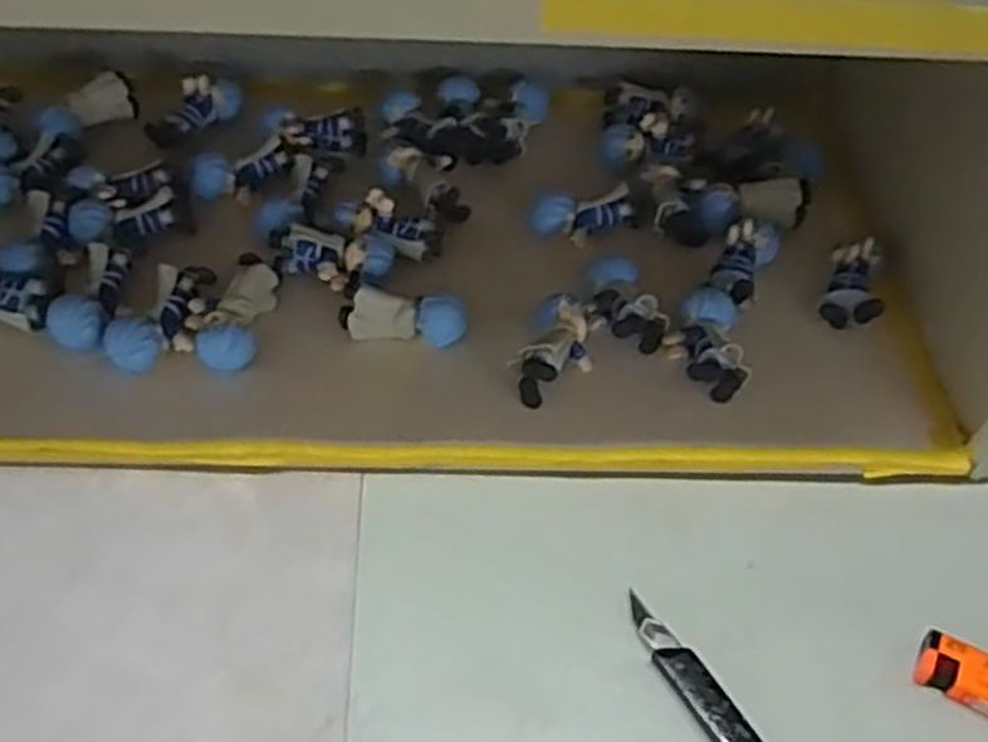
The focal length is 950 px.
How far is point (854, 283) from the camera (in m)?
0.484
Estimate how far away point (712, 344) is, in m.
0.460
